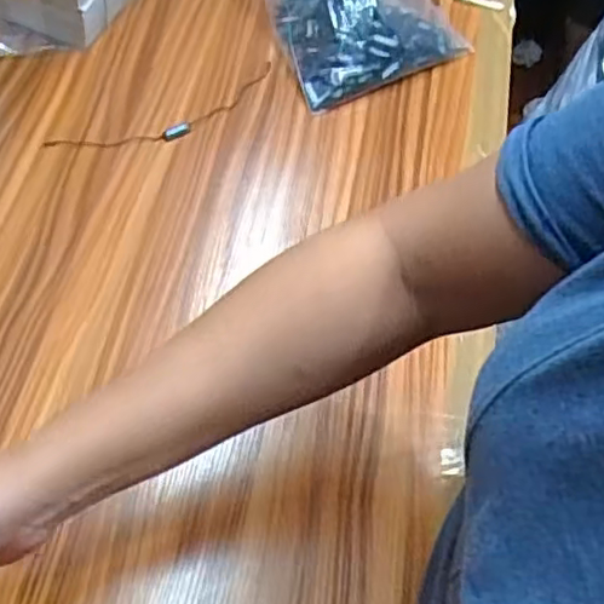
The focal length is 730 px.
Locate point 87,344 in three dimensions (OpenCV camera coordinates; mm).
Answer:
(-164, 32, 538)

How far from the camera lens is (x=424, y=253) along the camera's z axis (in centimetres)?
34.5

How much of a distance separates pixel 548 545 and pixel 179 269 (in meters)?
0.396

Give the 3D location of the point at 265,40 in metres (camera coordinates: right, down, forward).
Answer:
(-0.039, -0.267, 0.741)

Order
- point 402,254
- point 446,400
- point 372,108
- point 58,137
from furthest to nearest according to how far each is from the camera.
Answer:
point 372,108, point 58,137, point 446,400, point 402,254

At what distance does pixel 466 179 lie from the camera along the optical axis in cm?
34.1

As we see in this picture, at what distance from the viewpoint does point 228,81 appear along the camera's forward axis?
69.4cm

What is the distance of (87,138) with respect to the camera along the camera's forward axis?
63.4 centimetres

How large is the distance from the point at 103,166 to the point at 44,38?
167mm

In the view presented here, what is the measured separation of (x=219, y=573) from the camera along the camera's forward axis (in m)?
0.481

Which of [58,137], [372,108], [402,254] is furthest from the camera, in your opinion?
[372,108]

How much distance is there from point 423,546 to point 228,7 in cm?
55.9

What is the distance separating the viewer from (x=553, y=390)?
0.249 meters

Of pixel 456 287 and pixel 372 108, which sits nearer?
pixel 456 287

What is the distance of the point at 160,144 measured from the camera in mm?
647

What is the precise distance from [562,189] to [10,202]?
46.8cm

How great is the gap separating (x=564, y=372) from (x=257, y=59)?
56.1 cm

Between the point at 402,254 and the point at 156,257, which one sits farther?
the point at 156,257

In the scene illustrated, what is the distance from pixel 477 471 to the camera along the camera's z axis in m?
0.281

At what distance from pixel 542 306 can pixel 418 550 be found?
0.279 metres

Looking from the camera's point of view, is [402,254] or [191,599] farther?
[191,599]

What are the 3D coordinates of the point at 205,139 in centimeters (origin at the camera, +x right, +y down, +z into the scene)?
(-9.0, -14.8, 65.7)

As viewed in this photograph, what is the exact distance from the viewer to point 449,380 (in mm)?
561
